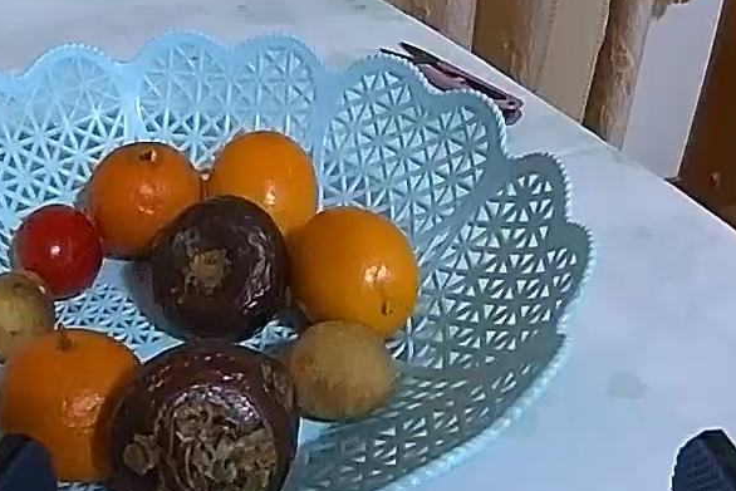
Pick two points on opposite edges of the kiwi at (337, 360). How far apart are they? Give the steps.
Physical size ~ 2.6 cm
Edges: (324, 322), (358, 418)
Size in pixels = sqrt((358 - 324)**2 + (418 - 322)**2) = 102 px
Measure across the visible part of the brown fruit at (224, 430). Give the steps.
Physical size ~ 4.0 cm
Edges: (108, 430), (298, 430)
Size in pixels = 298 - 108 = 190 px
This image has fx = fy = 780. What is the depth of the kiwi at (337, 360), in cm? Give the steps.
Distance = focal length * physical size / size in pixels = 780 * 2.6 / 102 = 19.9 cm
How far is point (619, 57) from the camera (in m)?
0.962
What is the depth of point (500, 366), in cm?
17.9
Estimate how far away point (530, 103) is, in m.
0.383
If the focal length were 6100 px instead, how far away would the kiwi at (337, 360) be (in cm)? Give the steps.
Distance = focal length * physical size / size in pixels = 6100 * 2.6 / 102 = 155.5 cm
